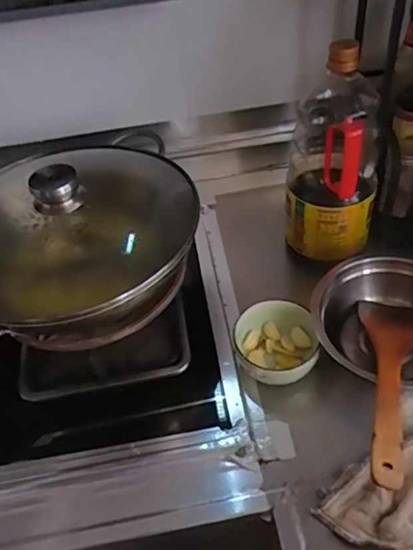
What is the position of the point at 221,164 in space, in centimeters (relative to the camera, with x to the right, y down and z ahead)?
(2.9, -20.8, 95.3)

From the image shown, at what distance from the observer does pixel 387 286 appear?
649mm

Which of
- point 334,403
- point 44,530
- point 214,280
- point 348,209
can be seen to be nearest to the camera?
point 44,530

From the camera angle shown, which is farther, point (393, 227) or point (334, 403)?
point (393, 227)

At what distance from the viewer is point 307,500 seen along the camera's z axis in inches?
20.29

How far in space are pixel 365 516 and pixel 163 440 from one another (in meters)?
0.23

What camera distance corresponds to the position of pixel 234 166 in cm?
96.2

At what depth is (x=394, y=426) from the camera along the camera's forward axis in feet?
1.50

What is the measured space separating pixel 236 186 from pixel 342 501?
0.60m

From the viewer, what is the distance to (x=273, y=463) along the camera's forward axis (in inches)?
21.49

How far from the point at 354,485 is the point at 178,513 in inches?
7.37

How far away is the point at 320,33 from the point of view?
81.9 cm

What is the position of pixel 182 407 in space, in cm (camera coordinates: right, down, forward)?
(-2.9, 16.0, 60.1)

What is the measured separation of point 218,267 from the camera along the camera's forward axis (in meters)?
0.78

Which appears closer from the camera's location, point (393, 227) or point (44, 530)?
point (44, 530)

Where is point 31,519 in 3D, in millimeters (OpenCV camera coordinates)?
(-187, 262, 532)

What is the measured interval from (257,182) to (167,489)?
23.60 inches

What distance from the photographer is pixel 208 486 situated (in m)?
0.54

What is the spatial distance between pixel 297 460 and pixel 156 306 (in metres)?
0.24

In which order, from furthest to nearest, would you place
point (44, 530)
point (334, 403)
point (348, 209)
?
point (348, 209), point (334, 403), point (44, 530)

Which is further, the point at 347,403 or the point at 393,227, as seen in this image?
the point at 393,227

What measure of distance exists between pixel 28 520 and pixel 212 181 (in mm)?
620

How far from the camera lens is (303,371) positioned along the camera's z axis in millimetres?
587
